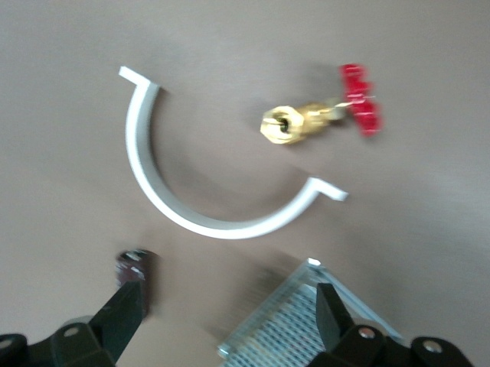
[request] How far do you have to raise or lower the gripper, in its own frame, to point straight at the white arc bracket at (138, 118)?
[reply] up: 11.1 centimetres
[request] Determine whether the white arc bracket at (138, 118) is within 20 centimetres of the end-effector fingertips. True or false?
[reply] true
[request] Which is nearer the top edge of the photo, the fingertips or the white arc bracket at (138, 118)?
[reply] the white arc bracket at (138, 118)
